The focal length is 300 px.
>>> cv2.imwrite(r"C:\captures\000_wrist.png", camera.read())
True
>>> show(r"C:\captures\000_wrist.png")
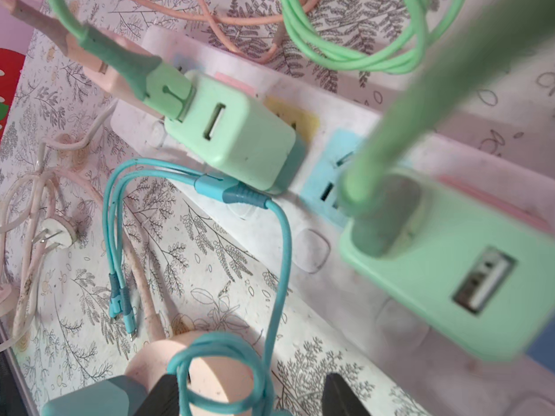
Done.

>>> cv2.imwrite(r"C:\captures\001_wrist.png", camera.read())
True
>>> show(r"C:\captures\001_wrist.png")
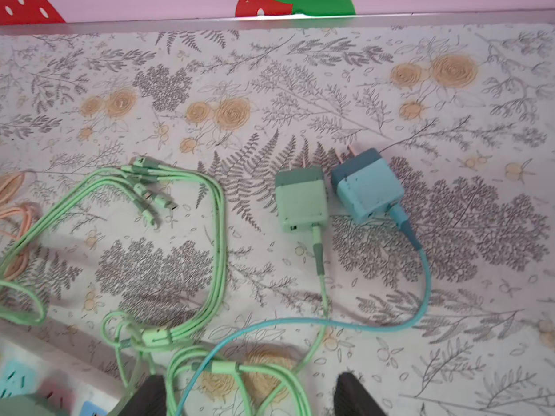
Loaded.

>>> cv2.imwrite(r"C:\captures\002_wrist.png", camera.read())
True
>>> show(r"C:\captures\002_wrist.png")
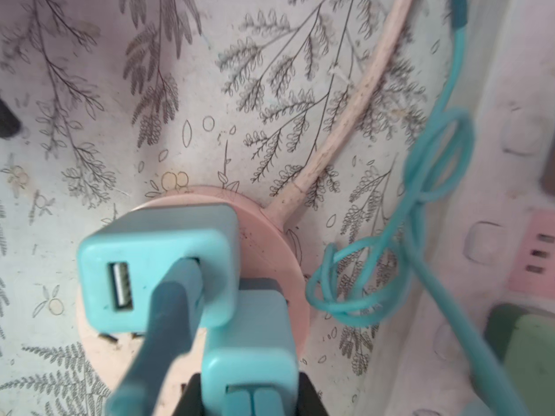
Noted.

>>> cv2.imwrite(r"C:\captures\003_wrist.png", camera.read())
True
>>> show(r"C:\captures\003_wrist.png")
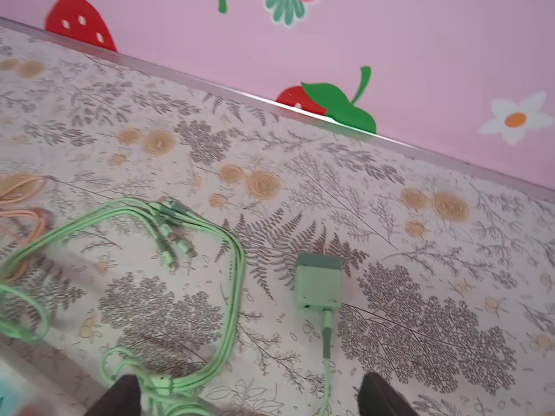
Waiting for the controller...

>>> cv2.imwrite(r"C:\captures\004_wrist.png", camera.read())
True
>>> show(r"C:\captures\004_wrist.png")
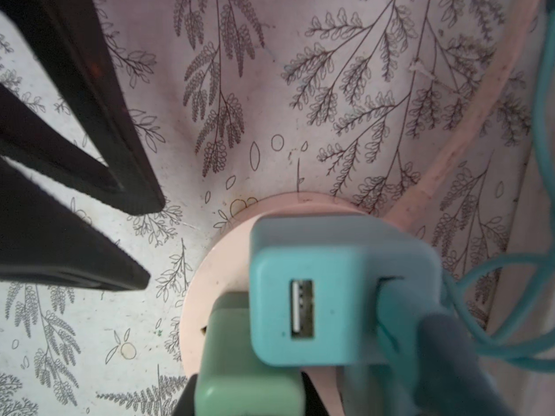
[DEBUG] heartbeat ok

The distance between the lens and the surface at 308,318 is 6.4 cm.
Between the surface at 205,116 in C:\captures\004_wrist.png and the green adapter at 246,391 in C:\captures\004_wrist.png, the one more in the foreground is the green adapter at 246,391 in C:\captures\004_wrist.png.
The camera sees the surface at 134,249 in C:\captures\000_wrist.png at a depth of 23.0 cm.
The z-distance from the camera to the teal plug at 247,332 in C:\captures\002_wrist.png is 8.1 cm.
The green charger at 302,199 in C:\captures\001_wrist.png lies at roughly 24.7 cm from the camera.
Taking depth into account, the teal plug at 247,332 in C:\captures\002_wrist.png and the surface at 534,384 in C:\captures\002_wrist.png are 10.6 cm apart.
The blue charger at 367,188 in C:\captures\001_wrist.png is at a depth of 24.4 cm.
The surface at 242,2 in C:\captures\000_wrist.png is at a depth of 21.2 cm.
